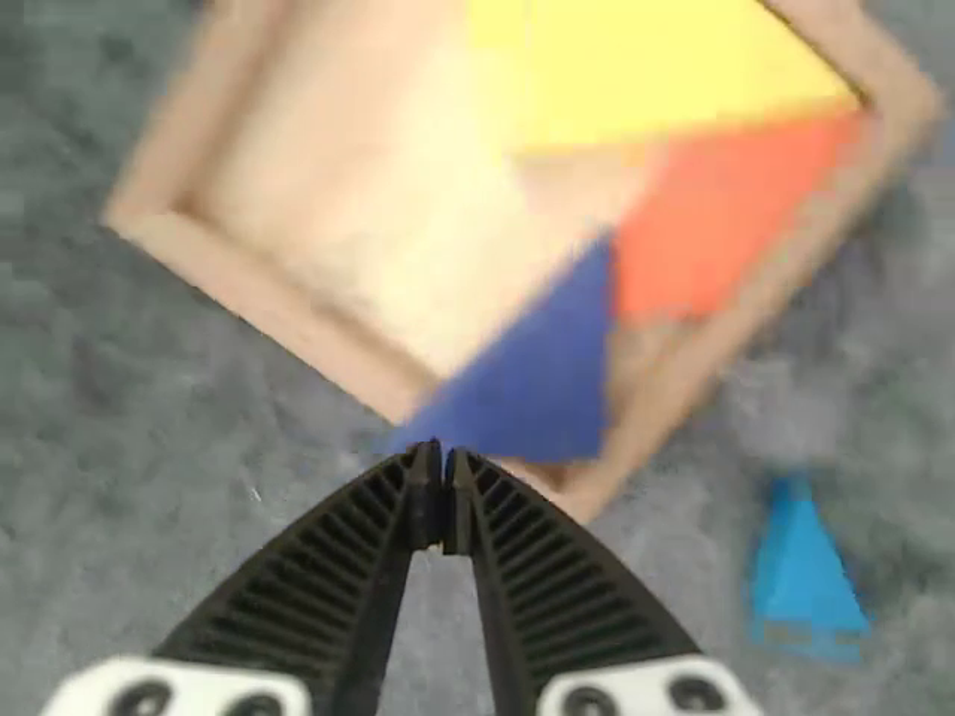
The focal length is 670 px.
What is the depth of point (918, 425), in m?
0.164
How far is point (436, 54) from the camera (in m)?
0.137
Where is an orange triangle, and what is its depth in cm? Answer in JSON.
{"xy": [718, 209], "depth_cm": 14.0}
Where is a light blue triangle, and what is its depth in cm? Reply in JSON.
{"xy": [799, 575], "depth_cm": 16.3}
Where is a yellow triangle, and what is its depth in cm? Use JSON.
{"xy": [643, 60], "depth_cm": 13.1}
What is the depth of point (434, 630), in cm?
17.6
